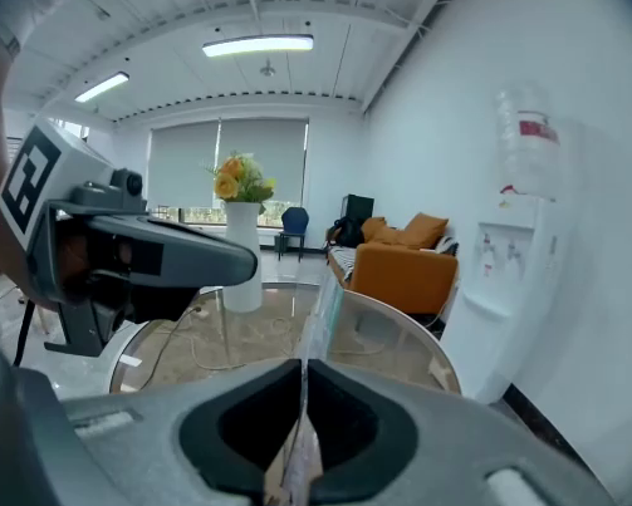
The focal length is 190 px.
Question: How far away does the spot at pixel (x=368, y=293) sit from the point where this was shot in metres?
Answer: roughly 1.12 m

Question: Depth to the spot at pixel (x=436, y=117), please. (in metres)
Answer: roughly 1.31 m

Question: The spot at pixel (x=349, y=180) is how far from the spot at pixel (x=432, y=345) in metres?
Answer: roughly 3.48 m

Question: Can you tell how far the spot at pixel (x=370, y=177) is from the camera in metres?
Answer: roughly 3.06 m

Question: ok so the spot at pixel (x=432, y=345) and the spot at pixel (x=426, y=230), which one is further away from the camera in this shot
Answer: the spot at pixel (x=426, y=230)

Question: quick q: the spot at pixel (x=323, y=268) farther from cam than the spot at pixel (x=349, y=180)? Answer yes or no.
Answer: no

